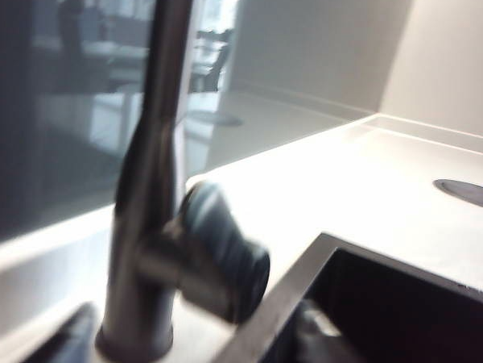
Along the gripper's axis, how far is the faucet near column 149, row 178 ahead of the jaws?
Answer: About 3.9 in.
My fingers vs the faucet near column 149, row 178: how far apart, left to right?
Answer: Estimate: 1.4 in left.
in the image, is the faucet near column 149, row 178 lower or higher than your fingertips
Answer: In the image, the faucet near column 149, row 178 appears higher than the fingertips.
